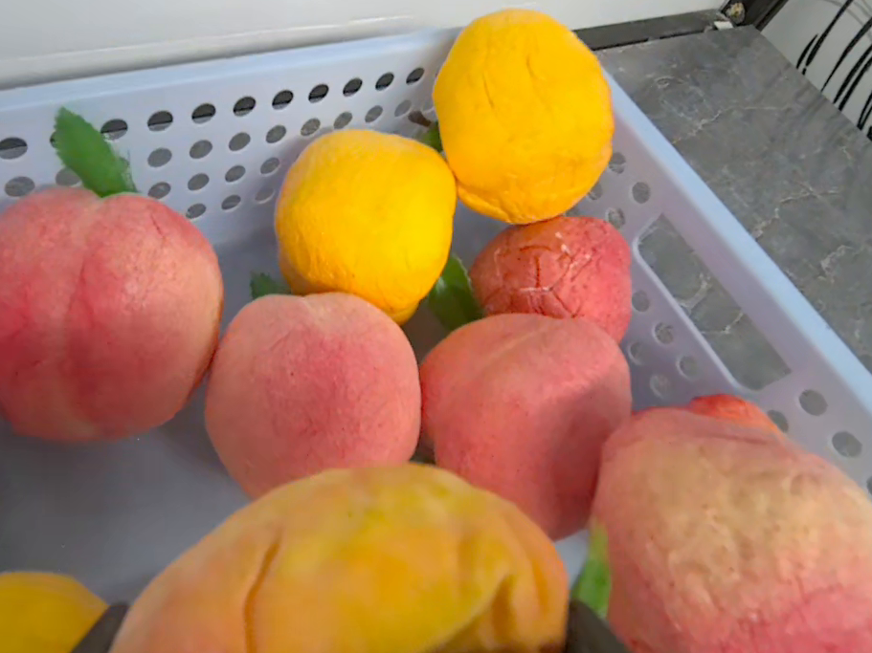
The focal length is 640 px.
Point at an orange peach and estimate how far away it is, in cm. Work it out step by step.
Pixel: (313, 378)
Opposite edges: (206, 409), (414, 360)
Size in pixels = sqrt((414 - 206)^2 + (409 - 360)^2) = 214 px
Physical size ≈ 6.2 cm
Depth = focal length * physical size / size in pixels = 640 * 6.2 / 214 = 18.5 cm
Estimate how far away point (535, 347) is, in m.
0.194
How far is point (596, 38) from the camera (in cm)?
46.9
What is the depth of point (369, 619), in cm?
7.7
